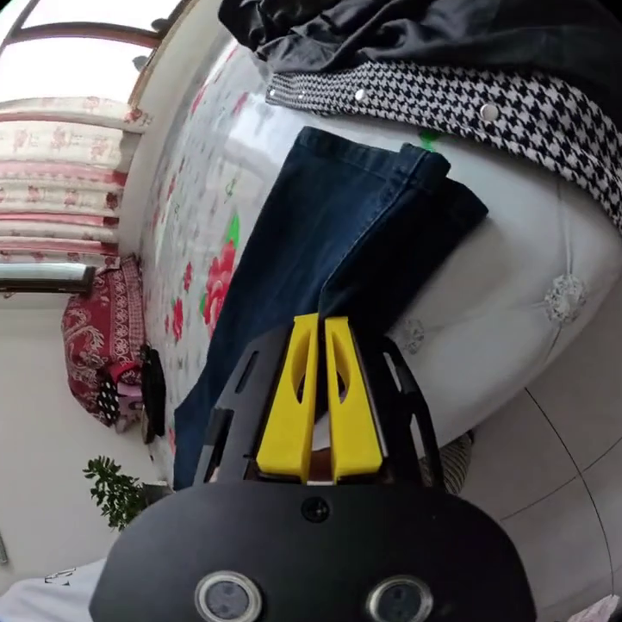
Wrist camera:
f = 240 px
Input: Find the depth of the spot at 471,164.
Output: approx. 16.8 cm
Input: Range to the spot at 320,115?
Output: approx. 30.5 cm
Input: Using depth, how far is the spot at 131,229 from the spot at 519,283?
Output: approx. 275.7 cm
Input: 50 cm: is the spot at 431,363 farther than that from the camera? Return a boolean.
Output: false
